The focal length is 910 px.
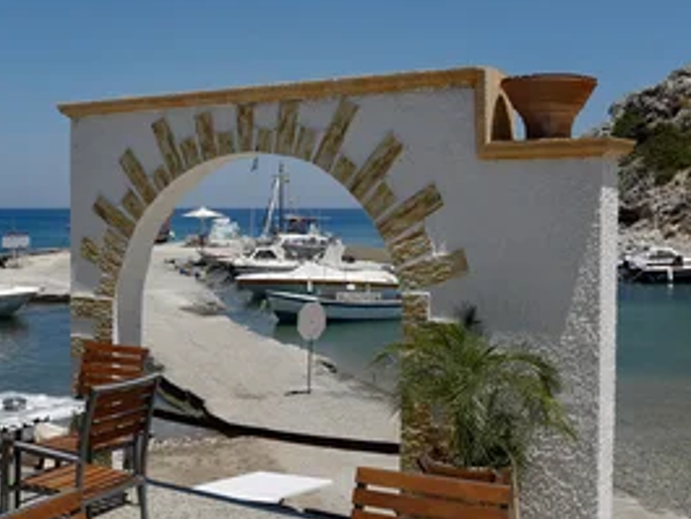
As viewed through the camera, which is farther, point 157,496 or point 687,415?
point 687,415

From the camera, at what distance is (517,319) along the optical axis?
5399mm

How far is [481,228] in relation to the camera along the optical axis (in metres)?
5.46

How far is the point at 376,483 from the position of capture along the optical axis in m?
3.49

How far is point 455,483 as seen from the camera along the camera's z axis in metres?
3.30

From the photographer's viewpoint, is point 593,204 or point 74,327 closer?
point 593,204

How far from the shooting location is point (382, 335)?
82.5 feet

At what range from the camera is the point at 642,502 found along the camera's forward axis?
34.8ft

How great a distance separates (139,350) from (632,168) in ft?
182

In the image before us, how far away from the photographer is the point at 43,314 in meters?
30.0

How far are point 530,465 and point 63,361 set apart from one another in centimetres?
1752

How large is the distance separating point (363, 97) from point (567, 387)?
217 cm

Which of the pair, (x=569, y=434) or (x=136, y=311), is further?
(x=136, y=311)

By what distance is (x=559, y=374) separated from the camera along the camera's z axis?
5280mm

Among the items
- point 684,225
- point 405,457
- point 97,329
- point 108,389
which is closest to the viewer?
point 108,389

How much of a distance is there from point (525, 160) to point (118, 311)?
3604 millimetres

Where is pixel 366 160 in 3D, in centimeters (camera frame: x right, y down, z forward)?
(13, -64, 580)

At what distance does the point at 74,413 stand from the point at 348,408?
890 cm

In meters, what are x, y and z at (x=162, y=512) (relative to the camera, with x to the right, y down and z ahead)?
(-1.23, 1.70, 6.15)

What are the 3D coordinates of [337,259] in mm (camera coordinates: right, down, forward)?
(-317, -14, 35425)

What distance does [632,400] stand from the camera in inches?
650

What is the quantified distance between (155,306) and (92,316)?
20.8 m

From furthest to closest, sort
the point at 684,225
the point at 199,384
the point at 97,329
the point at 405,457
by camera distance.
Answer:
the point at 684,225 > the point at 199,384 > the point at 97,329 > the point at 405,457
